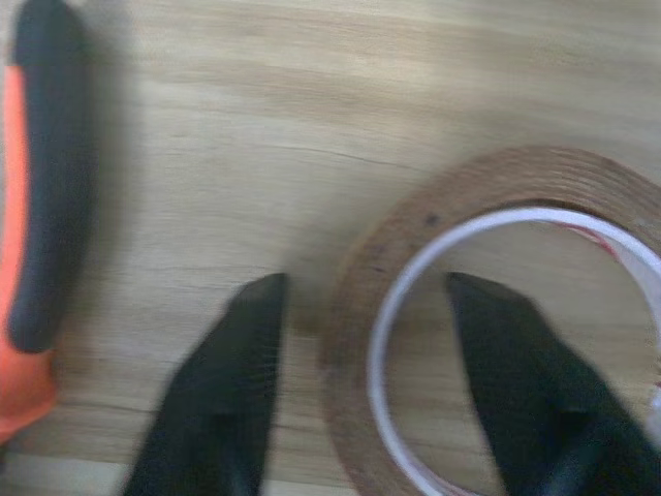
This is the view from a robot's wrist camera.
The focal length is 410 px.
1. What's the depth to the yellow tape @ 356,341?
About 9.6 centimeters from the camera.
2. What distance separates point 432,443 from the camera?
Roughly 9.8 centimeters from the viewpoint.
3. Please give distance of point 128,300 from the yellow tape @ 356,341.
Straight line: 5.9 centimeters.
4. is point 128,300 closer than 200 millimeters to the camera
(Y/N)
Y
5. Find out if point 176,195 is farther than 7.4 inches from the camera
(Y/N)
N
